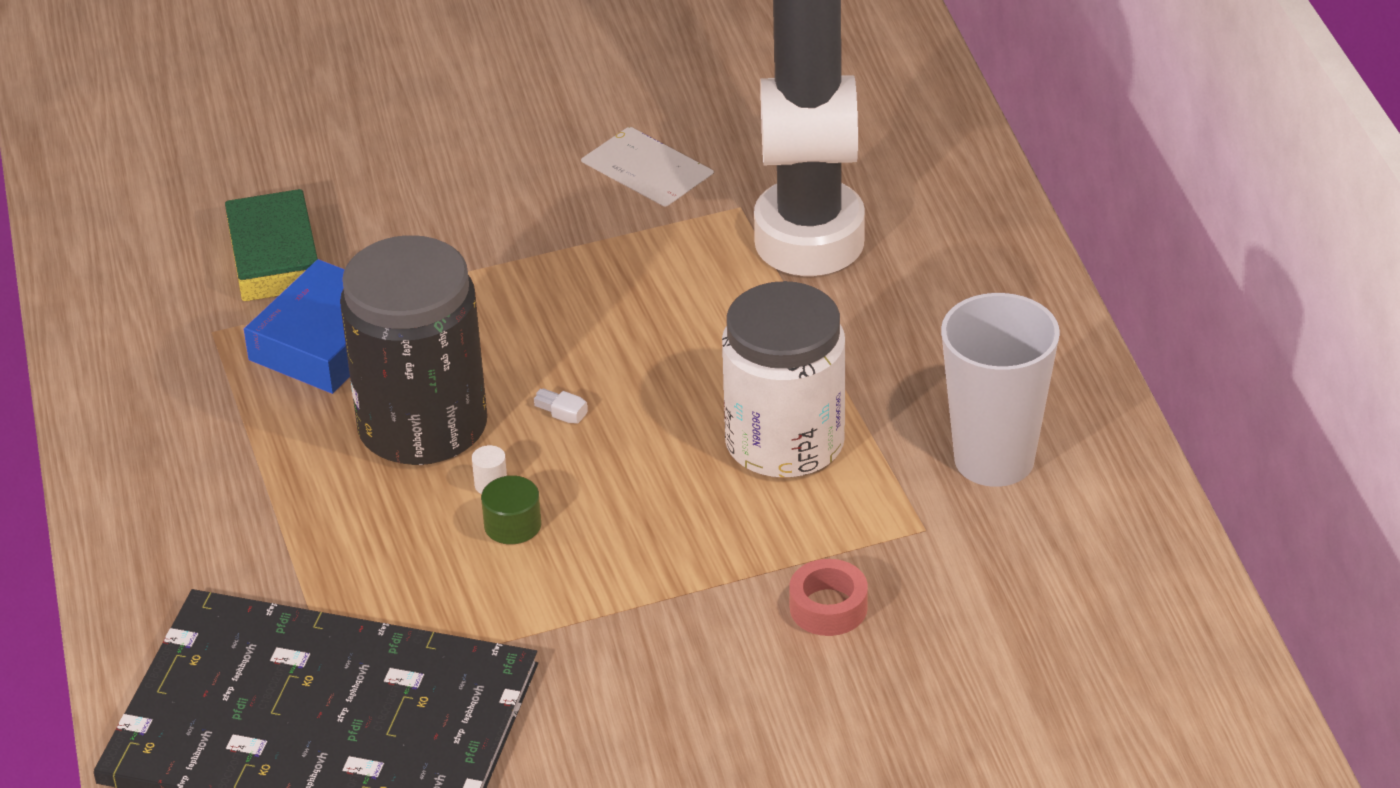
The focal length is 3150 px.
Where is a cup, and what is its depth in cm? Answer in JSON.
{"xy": [997, 383], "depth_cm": 197.0}
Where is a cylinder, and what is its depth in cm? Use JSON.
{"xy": [511, 509], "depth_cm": 199.8}
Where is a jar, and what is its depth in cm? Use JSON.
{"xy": [784, 379], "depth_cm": 198.9}
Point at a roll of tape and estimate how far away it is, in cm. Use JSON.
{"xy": [828, 580], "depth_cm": 197.1}
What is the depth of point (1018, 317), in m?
2.02
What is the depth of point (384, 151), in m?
2.33
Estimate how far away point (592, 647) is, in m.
1.95
